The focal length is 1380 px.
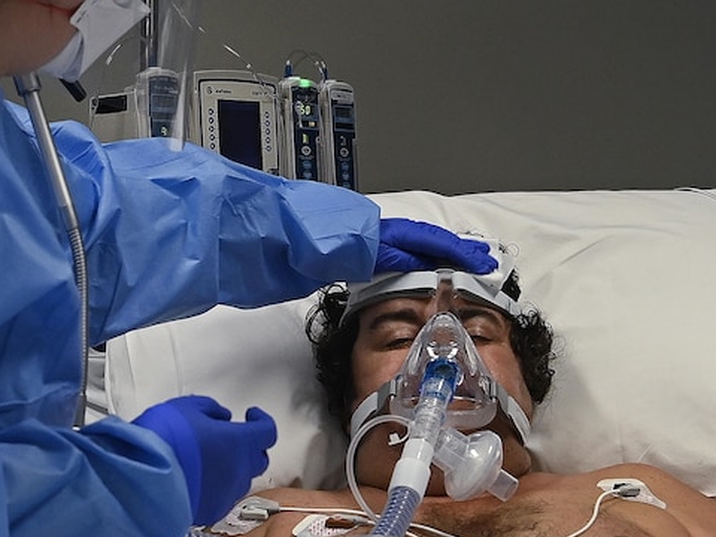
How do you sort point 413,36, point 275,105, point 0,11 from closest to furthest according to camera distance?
point 0,11 < point 275,105 < point 413,36

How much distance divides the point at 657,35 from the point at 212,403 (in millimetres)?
2064

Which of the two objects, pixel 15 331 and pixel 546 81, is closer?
pixel 15 331

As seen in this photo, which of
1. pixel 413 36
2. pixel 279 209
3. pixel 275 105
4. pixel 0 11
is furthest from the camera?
pixel 413 36

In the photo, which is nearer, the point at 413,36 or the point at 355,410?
the point at 355,410

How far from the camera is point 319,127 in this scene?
254 cm

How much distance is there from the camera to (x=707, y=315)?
227 centimetres

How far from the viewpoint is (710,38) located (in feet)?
10.3

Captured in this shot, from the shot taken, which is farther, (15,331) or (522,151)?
(522,151)

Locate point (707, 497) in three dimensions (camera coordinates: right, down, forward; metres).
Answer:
(0.51, 0.33, 2.08)

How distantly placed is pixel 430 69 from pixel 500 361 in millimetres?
1191

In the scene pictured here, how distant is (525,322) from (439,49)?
1106 mm

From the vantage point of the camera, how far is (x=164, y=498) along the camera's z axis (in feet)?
3.72

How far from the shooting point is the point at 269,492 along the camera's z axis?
1.96 metres

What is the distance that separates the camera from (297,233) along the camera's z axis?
194cm

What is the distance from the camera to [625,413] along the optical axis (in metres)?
2.18

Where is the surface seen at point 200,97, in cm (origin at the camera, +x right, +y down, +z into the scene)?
(-28, -31, 246)

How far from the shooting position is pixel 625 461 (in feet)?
7.13

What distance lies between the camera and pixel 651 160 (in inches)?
125

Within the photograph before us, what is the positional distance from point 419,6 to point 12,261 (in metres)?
1.99

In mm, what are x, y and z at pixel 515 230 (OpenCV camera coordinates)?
(283, -69, 2512)

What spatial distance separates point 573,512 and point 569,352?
44 cm

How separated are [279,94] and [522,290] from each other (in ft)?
1.87
